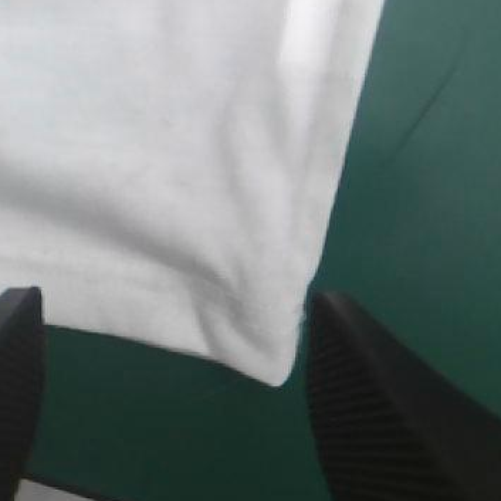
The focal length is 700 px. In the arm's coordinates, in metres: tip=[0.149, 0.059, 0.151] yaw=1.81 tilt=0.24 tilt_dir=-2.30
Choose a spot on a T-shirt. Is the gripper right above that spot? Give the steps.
T-shirt: pixel (65, 71)
Spot straight below the gripper: (208, 230)
Error right in the image ≈ -0.041 m
Error up in the image ≈ 0.043 m
Image right, in the arm's axes = (cos(yaw), sin(yaw)) = (cos(1.81), sin(1.81)) = (-0.237, 0.972)
Image up, in the arm's axes = (-sin(yaw), cos(yaw)) = (-0.972, -0.237)
Move = error right * image right + error up * image up = -0.041 * (-0.237, 0.972) + 0.043 * (-0.972, -0.237) = (-0.032, -0.050) m
Goal = tip + move = (0.149, 0.059) + (-0.032, -0.050) = (0.117, 0.009) m
Length of the move = sqrt((-0.032)^2 + (-0.050)^2) = 0.059 m
Lined up (within 0.02 m)? 0.059 >= 0.02, so no
